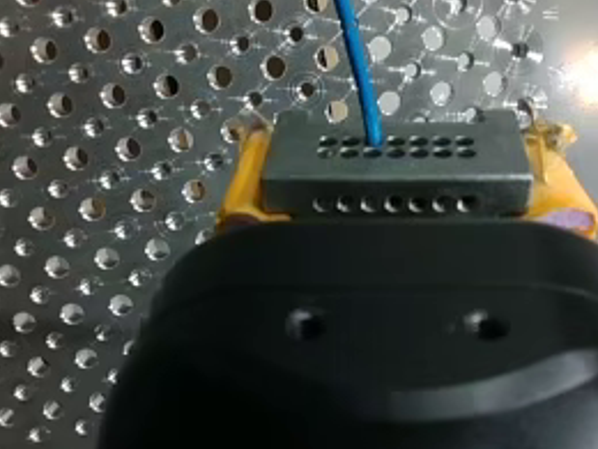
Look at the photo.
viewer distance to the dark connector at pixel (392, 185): 11.6 cm
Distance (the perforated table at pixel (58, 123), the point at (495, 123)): 19.0 cm
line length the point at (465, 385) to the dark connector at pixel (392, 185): 5.3 cm
